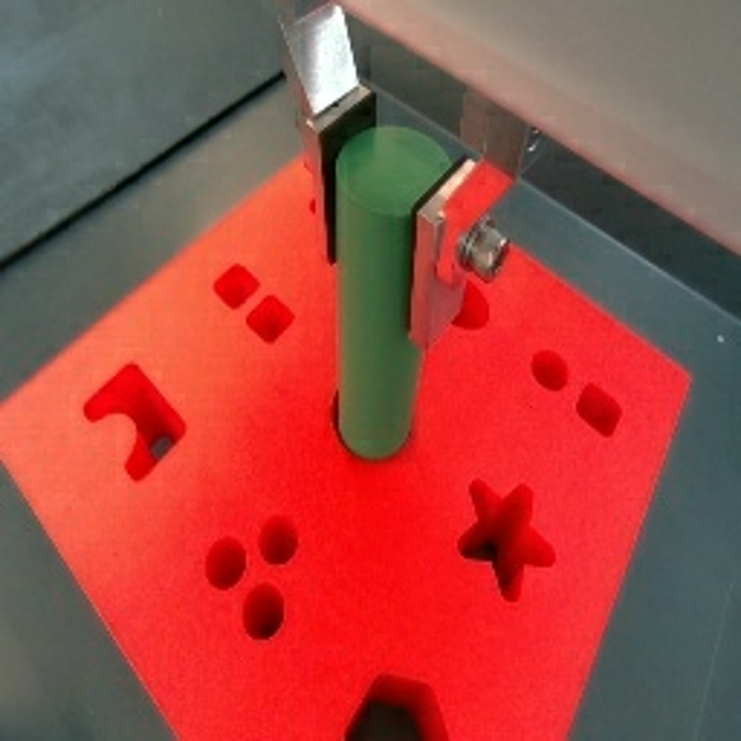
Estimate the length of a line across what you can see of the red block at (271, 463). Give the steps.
True span ≈ 24.4 cm
Edges: (38, 374), (614, 594)
Span in the image = √((614 − 38)² + (594 − 374)²) = 617 px
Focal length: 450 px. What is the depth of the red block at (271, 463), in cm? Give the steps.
Depth = focal length × true span ÷ span in the image = 450 × 24.4 ÷ 617 = 17.8 cm
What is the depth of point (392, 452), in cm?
18.3
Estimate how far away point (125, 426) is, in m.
0.186
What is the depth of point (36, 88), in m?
0.292
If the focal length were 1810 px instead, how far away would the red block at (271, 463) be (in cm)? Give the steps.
Depth = focal length × true span ÷ span in the image = 1810 × 24.4 ÷ 617 = 71.6 cm
